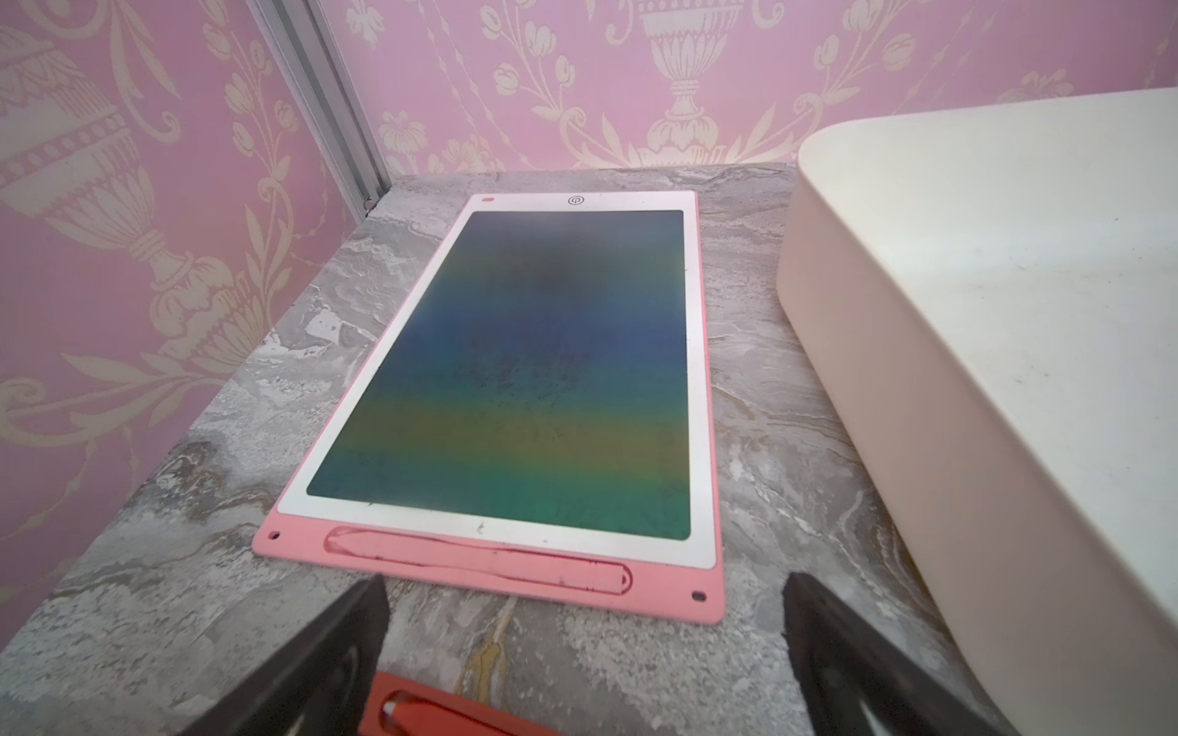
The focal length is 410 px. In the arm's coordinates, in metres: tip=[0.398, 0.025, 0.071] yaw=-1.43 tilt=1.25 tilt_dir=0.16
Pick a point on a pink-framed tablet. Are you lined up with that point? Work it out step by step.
Pink-framed tablet: pixel (509, 463)
Where the gripper would land if it went straight down: (596, 658)
Gap right in the image ≈ -0.037 m
Gap up in the image ≈ 0.069 m
Image right, in the arm's axes = (cos(yaw), sin(yaw)) = (cos(-1.43), sin(-1.43)) = (0.140, -0.990)
Image up, in the arm's axes = (-sin(yaw), cos(yaw)) = (0.990, 0.140)
Move = gap right × image right + gap up × image up = -0.037 × (0.140, -0.990) + 0.069 × (0.990, 0.140) = (0.063, 0.046) m
Goal = tip + move = (0.398, 0.025) + (0.063, 0.046) = (0.461, 0.071) m
Distance to move = √(0.063² + 0.046²) = 0.078 m
Lined up (within 0.02 m)? 0.078 ≥ 0.02, so no
